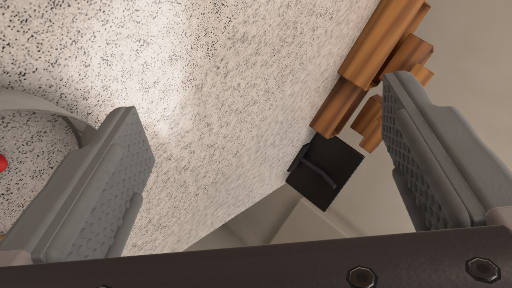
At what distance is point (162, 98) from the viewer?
0.653 meters

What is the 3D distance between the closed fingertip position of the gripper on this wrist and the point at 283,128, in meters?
1.214

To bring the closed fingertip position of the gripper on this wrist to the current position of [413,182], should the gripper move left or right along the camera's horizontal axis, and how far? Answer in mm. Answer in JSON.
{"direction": "right", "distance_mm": 47}

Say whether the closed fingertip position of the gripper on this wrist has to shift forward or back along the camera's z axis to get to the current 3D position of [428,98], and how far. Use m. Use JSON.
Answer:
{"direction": "back", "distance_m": 0.032}

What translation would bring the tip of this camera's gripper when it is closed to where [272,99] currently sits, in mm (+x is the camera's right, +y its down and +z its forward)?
(45, -117, 935)

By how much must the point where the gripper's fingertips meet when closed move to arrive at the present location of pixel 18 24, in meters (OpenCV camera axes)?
(-0.237, -0.109, 0.225)

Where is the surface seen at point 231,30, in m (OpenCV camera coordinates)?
(-0.044, -0.206, 0.694)

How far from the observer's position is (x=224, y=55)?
0.729 metres

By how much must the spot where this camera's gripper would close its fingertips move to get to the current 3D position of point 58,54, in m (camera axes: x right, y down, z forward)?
(-0.227, -0.093, 0.283)

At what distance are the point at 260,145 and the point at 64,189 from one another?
3.813 ft

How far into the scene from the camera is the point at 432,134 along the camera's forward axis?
0.342ft

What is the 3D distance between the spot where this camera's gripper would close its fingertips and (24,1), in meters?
0.337

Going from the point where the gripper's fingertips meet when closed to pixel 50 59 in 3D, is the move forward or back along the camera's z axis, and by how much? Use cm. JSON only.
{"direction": "forward", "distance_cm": 27.8}

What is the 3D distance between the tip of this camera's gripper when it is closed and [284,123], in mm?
1186

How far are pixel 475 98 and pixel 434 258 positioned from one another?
103.86 inches

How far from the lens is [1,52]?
382 mm

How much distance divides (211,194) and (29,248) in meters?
1.098

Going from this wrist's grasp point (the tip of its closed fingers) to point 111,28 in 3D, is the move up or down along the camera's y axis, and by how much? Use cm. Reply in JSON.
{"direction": "up", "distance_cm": 13.4}

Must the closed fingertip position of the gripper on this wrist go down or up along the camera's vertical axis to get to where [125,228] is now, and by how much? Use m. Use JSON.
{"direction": "down", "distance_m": 0.037}

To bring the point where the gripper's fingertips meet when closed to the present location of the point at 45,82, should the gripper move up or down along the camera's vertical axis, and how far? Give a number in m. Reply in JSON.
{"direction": "up", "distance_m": 0.062}
